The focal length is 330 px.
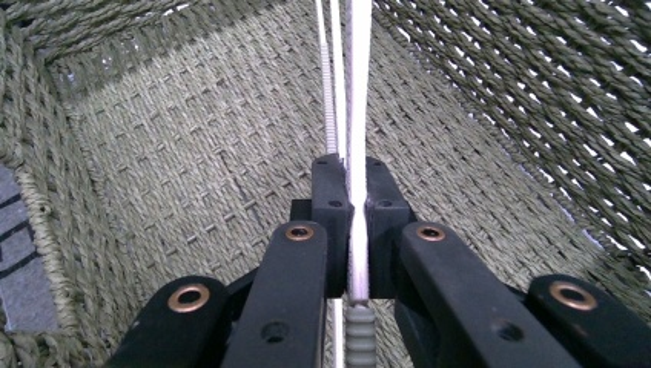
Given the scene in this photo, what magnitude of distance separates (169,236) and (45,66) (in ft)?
0.550

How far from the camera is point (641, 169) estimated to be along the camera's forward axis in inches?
6.50

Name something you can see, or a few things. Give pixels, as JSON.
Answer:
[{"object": "hanger", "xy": [358, 92]}]

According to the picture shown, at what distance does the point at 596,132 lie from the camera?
17.4 centimetres

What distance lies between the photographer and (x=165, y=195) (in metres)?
0.217

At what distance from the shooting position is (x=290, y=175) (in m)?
0.222

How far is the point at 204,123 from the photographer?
9.33 inches

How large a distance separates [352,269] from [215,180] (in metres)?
0.159

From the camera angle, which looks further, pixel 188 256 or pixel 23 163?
pixel 188 256

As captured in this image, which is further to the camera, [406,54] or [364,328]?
[406,54]

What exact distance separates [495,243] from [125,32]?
12.42 inches

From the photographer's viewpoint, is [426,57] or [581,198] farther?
[426,57]

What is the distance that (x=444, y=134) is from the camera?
0.766 feet

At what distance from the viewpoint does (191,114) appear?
24.0 cm

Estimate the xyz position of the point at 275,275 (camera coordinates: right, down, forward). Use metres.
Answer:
(-0.010, 0.017, 0.064)

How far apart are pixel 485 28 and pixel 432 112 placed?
6.2 cm

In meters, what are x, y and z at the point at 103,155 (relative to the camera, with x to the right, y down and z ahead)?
(-0.153, -0.020, 0.228)

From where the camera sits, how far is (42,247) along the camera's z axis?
134 millimetres
